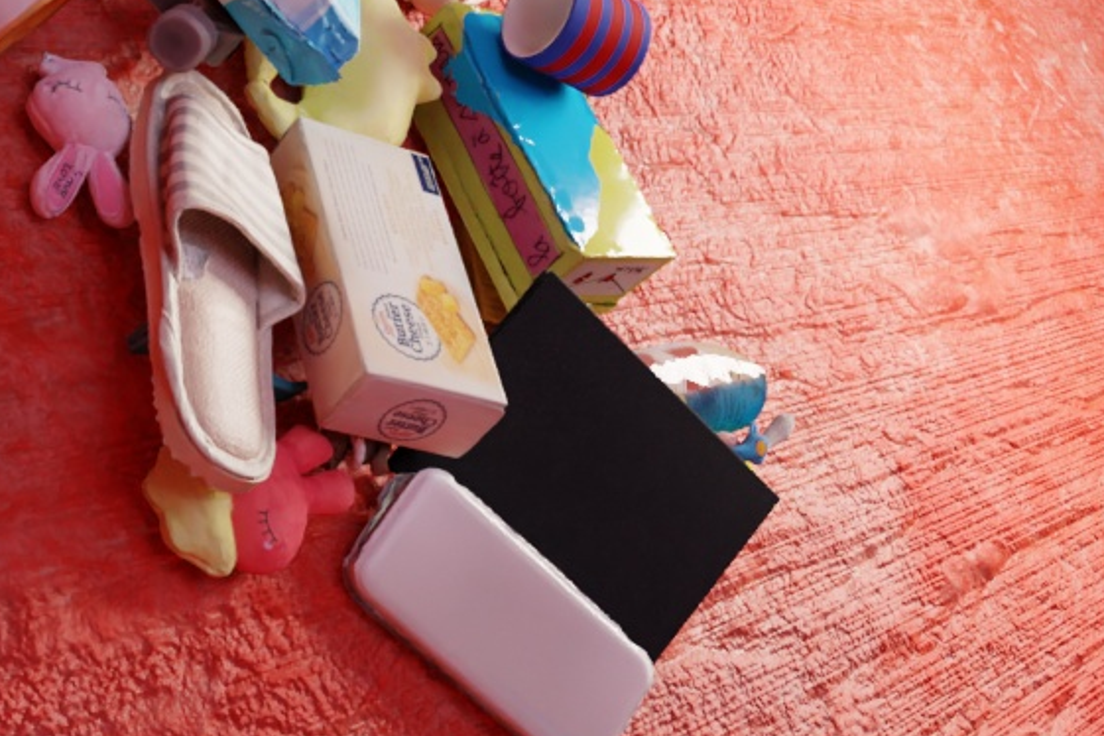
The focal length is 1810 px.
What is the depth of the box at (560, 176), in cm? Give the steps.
Opposite edges: (440, 11), (605, 310)
Physical size ≈ 24.1 cm
Size in the image = √((605 - 440)² + (310 - 11)²) = 342 px
Depth = focal length × physical size / size in the image = 1810 × 24.1 / 342 = 127.5 cm
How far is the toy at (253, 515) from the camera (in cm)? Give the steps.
Opposite edges: (150, 505), (356, 472)
Physical size ≈ 11.6 cm
Size in the image = √((356 - 150)² + (505 - 472)²) = 209 px
Depth = focal length × physical size / size in the image = 1810 × 11.6 / 209 = 100.5 cm
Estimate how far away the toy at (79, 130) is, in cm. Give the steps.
Opposite edges: (52, 54), (54, 218)
Physical size ≈ 9.3 cm
Size in the image = √((54 - 52)² + (218 - 54)²) = 164 px
Depth = focal length × physical size / size in the image = 1810 × 9.3 / 164 = 102.6 cm
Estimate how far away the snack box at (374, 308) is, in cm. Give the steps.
Opposite edges: (312, 120), (419, 451)
Physical size ≈ 21.2 cm
Size in the image = √((419 - 312)² + (451 - 120)²) = 348 px
Depth = focal length × physical size / size in the image = 1810 × 21.2 / 348 = 110.3 cm
